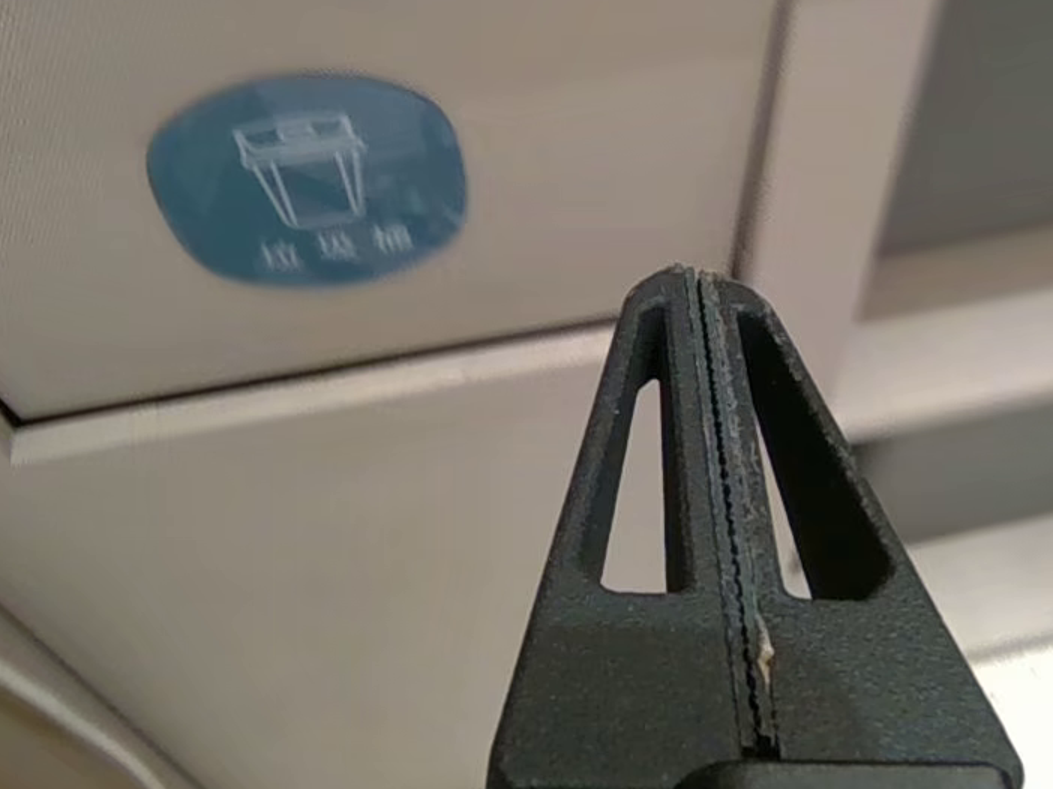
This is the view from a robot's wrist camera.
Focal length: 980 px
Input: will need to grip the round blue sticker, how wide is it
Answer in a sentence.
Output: The width across the round blue sticker works out to 10.1 centimeters.
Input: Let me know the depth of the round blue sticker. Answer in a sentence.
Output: The camera sees the round blue sticker at a depth of 31.9 centimeters.
